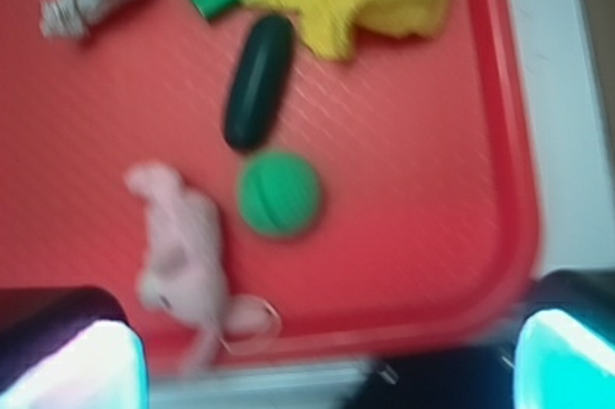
[request] If this photo were flipped horizontally, left to right, would the bunny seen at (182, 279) be on the left or right side of the ball?
[reply] right
[request] If I exchange the positions of the ball and the bunny, which way does the bunny travel in this photo, right or left?
[reply] right
[request] If the screen darkens row by row starting at the bottom, which of the bunny or the ball goes dark first?
[reply] the bunny
